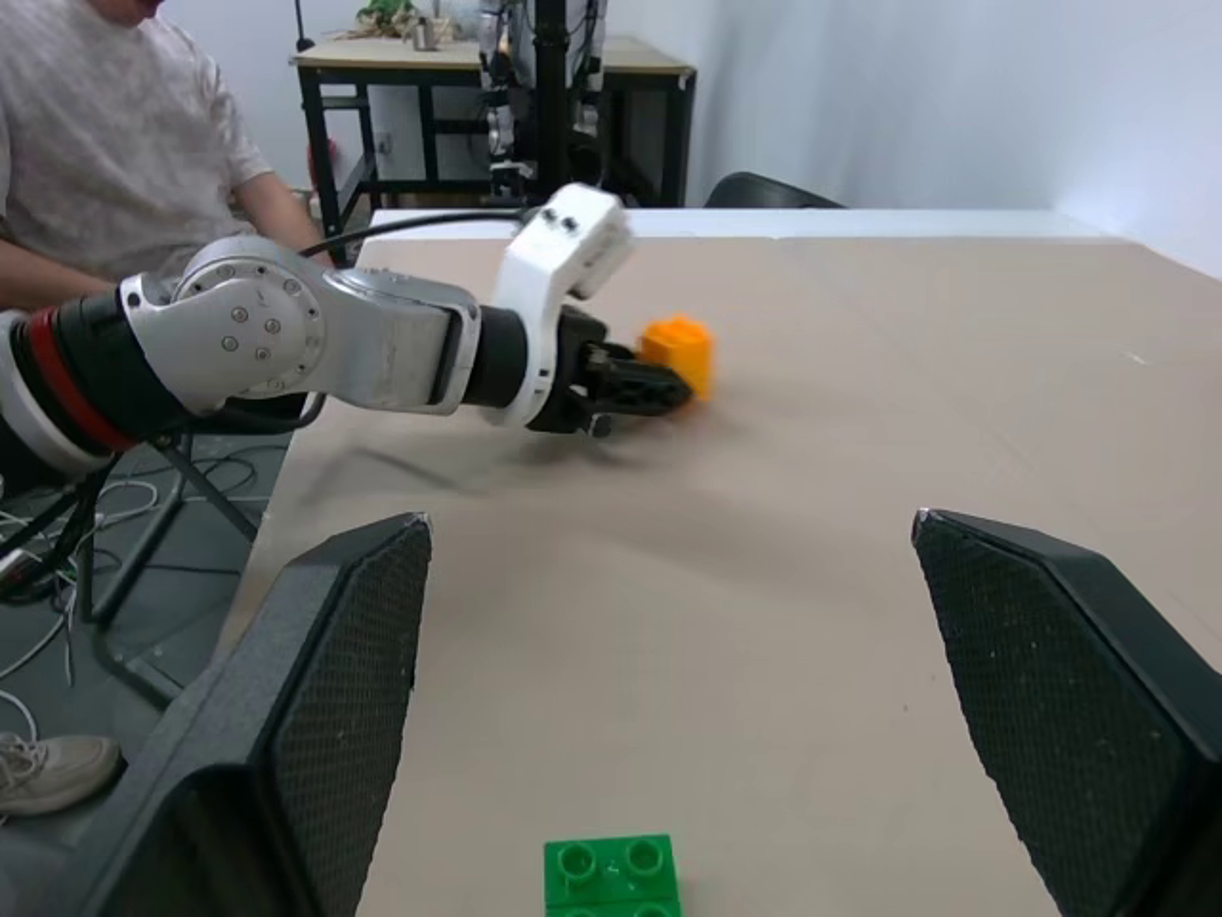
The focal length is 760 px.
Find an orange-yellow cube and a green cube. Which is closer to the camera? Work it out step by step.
Orange-yellow cube: pixel (676, 354), depth ≈ 41.3 cm
Green cube: pixel (613, 875), depth ≈ 17.0 cm
Compare the depths: 17.0 < 41.3
Closer to the camera: green cube
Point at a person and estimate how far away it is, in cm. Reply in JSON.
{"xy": [117, 132], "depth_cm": 98.1}
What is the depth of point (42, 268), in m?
0.931
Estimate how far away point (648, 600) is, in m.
0.296
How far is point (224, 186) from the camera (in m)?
1.135
